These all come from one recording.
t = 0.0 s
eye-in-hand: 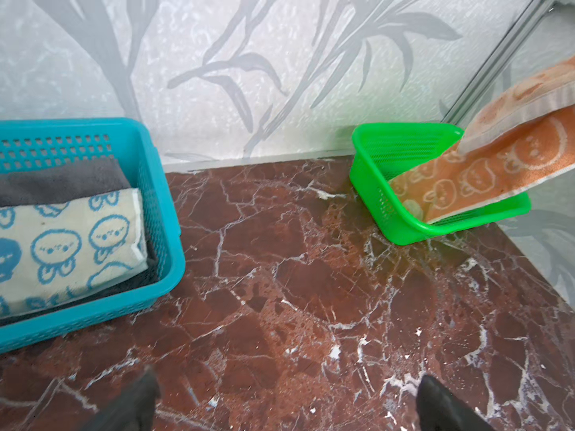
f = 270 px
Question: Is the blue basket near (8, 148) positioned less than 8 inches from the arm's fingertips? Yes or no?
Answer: No.

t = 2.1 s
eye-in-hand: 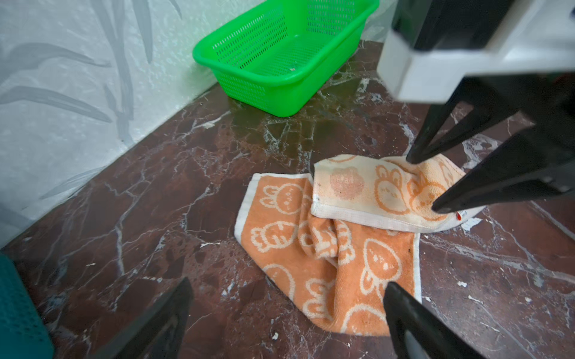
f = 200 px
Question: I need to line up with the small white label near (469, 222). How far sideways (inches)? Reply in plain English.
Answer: 9.0 inches right, roughly.

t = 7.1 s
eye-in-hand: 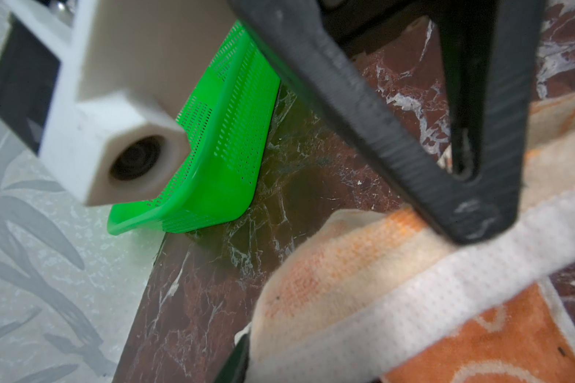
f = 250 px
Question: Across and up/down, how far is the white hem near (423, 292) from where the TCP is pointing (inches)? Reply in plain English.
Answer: Move 1.3 inches right and 1.6 inches up.

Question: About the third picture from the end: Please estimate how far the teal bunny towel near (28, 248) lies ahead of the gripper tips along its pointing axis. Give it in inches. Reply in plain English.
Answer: 8.5 inches from the fingertips.

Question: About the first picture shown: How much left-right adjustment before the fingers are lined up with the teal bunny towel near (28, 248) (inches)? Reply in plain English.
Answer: Should be 11.6 inches left.

